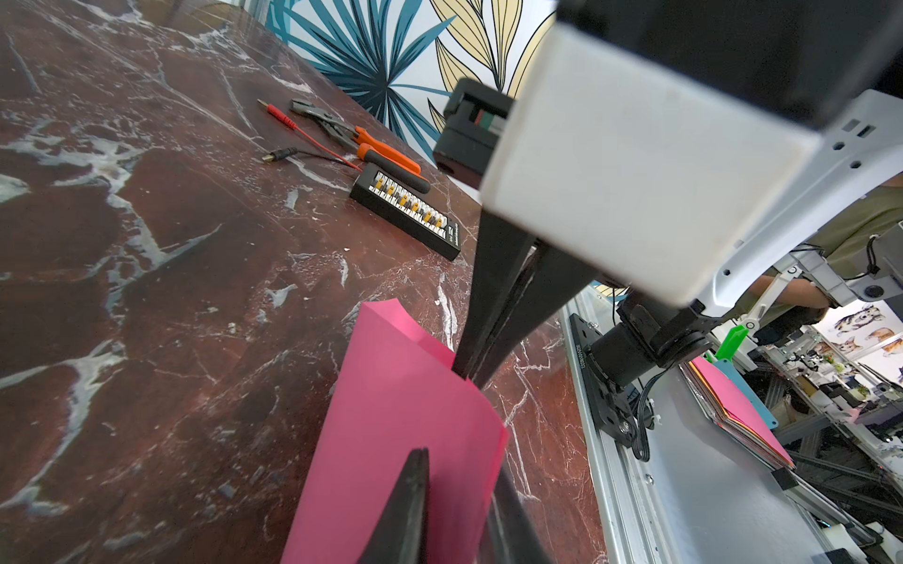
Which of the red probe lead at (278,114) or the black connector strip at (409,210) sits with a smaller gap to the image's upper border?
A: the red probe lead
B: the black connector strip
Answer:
A
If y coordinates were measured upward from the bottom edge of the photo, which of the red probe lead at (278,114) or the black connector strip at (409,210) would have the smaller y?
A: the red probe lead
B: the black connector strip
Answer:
B
